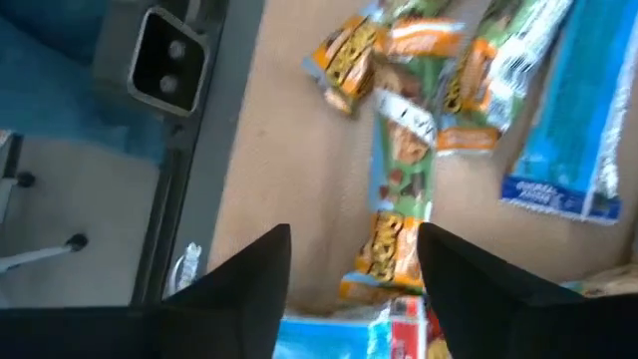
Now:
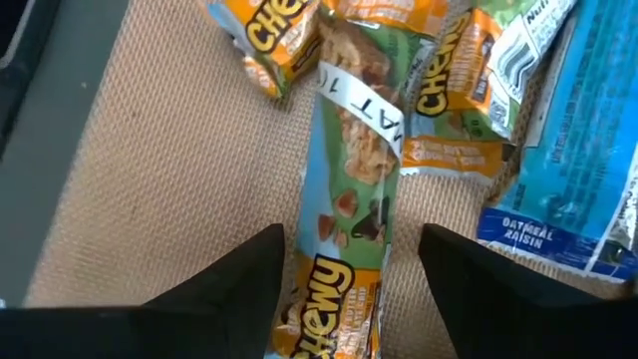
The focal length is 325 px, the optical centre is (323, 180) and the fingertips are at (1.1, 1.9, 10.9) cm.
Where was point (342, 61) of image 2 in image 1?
[387, 86]
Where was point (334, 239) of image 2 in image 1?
[388, 199]
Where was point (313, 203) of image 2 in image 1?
[375, 178]
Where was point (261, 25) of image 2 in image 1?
[334, 69]
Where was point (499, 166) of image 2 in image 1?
[497, 144]
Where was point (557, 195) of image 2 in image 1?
[554, 161]
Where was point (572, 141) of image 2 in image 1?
[561, 119]
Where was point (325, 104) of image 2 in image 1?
[378, 115]
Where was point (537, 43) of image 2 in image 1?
[532, 51]
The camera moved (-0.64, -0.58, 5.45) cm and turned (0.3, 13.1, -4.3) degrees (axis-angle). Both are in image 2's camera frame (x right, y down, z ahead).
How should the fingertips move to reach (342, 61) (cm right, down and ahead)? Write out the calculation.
In image 1: (387, 86)
Lens distortion: small
Corrected for the turn = (387, 86) rotated by (-0.3, -13.1, 4.3) degrees = (319, 92)
Parallax in y = 92 - 61 = 31 px
Pixels from centre = 92 - 180 = -88 px
Depth = (focal length * move down - pixels from centre * move ahead) / parallax = (325 * (-0.58) - (-88) * 5.45) / 31 = (-188.5 - (-479.6)) / 31 = 291.1 / 31 = 9.4 cm
Right of the camera = (x - centre x) * depth / focal length = (342 - 323) * 9.4 / 325 = 0.5 cm
Down from the camera = (y - centre y) * depth / focal length = (61 - 180) * 9.4 / 325 = -3.4 cm
Offset = (right, down, depth) - fingertips = (0.5, -3.4, 9.4) - (1.1, 1.9, 10.9) = (-0.6, -5.3, -1.5) cm
Would closing now pinch that exact spot? no
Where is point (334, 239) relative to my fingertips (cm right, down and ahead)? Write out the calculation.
In image 1: (388, 199)
Lens distortion: small
Corrected for the turn = (388, 199) rotated by (-0.3, -13.1, 4.3) degrees = (311, 202)
Parallax in y = 202 - 239 = -37 px
Pixels from centre = 202 - 180 = 22 px
Depth = (focal length * move down - pixels from centre * move ahead) / parallax = (325 * (-0.58) - 22 * 5.45) / (-37) = (-188.5 - 119.9) / (-37) = -308.4 / (-37) = 8.3 cm
Right of the camera = (x - centre x) * depth / focal length = (334 - 323) * 8.3 / 325 = 0.3 cm
Down from the camera = (y - centre y) * depth / focal length = (239 - 180) * 8.3 / 325 = 1.5 cm
Offset = (right, down, depth) - fingertips = (0.3, 1.5, 8.3) - (1.1, 1.9, 10.9) = (-0.8, -0.4, -2.6) cm
Would closing now pinch that exact spot? maybe
